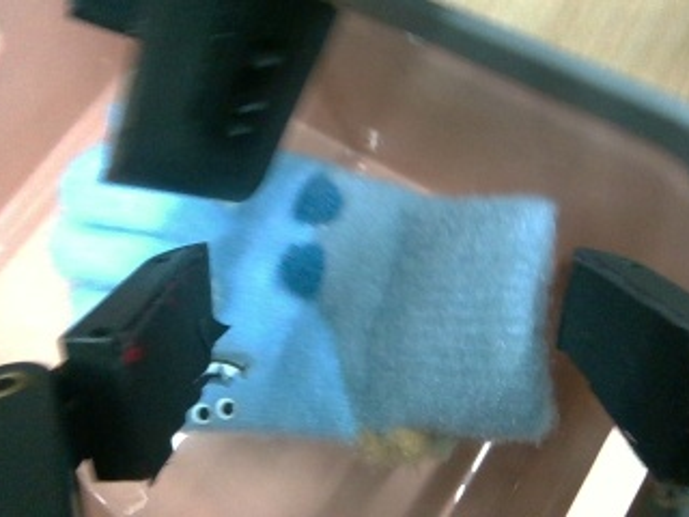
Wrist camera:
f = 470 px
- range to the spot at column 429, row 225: 0.12 m
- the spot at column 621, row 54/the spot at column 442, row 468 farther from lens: the spot at column 621, row 54
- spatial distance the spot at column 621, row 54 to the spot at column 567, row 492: 0.18 m
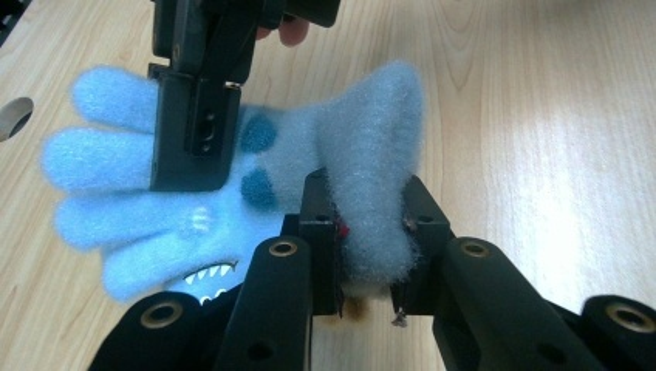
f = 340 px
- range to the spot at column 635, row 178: 0.16 m
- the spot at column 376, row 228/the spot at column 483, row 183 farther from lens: the spot at column 483, row 183
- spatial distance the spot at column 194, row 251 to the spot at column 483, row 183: 0.14 m
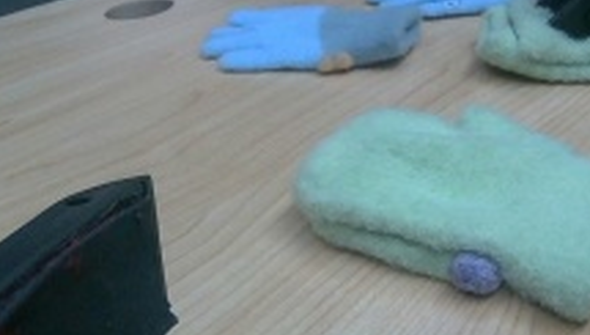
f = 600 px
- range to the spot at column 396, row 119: 0.22 m
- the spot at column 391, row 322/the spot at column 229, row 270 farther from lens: the spot at column 229, row 270
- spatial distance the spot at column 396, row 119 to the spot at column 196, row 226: 0.08 m
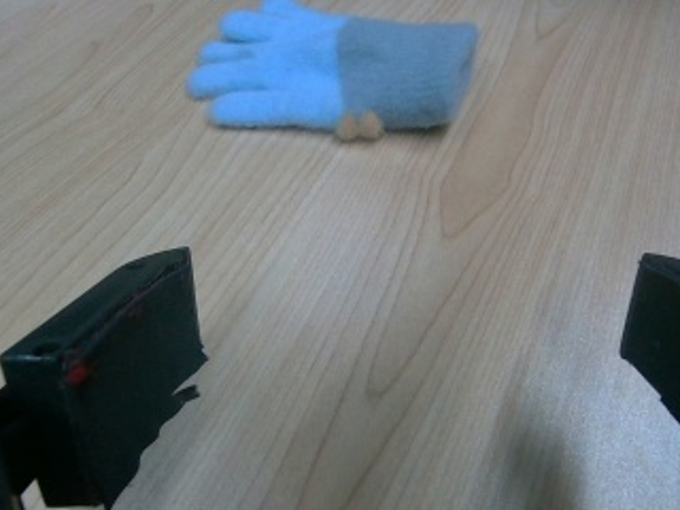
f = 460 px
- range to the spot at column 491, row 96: 0.19 m
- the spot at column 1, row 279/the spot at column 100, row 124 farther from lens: the spot at column 100, row 124
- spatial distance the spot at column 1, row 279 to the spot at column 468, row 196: 0.17 m
